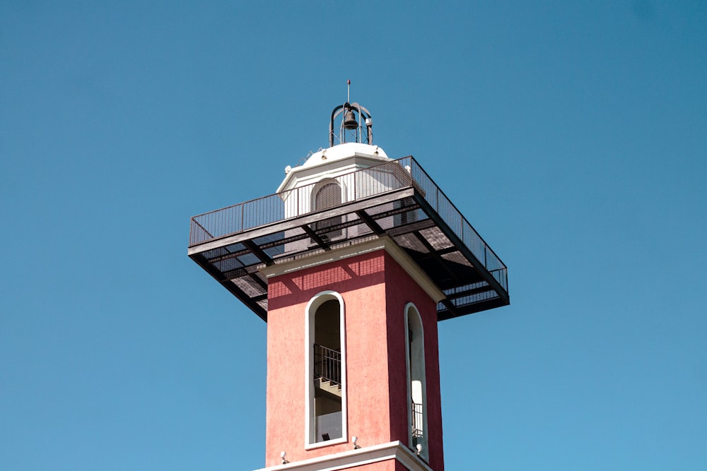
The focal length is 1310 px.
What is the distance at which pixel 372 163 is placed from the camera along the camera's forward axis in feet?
120

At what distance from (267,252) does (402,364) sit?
16.3ft

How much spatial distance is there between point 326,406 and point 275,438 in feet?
7.13

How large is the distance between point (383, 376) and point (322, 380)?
6.43ft

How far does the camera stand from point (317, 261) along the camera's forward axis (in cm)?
3553

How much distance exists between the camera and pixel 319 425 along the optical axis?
34438 millimetres

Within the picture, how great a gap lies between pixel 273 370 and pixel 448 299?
6.15 m

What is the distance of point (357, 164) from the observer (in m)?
36.5

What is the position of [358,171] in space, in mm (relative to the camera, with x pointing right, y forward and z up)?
(120, 34094, 1661)

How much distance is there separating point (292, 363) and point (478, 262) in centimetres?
592

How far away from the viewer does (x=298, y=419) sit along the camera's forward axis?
33688 millimetres

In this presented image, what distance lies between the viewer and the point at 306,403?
33.8 metres

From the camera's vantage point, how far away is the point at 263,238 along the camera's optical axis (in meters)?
35.1

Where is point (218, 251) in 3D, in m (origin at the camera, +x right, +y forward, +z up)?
(-3.68, 35.72, -0.44)

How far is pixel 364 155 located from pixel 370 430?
810 cm

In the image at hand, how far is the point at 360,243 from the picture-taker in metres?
34.9

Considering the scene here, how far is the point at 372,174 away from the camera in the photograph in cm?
3597

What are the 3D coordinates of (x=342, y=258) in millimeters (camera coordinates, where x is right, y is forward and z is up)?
(-296, 35219, -629)
